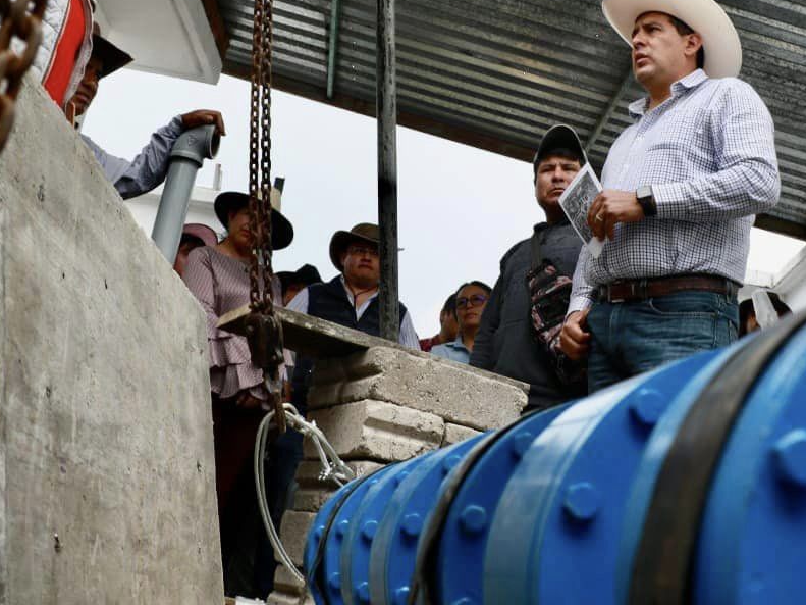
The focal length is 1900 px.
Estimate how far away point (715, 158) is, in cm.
454.3
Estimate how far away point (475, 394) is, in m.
5.439
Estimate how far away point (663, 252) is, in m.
4.403
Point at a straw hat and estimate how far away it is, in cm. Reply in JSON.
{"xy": [681, 9], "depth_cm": 489.7}
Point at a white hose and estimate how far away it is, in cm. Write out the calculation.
Position in the image: (327, 472)
Opposite edges: (281, 565), (303, 415)
Span in pixels = sqrt((303 - 281)^2 + (565 - 415)^2) = 152 px
True span: about 38.4 cm
Depth = focal length * true span / span in pixels = 1900 * 38.4 / 152 = 480.0 cm
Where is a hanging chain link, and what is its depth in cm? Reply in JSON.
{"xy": [258, 182], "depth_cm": 474.0}
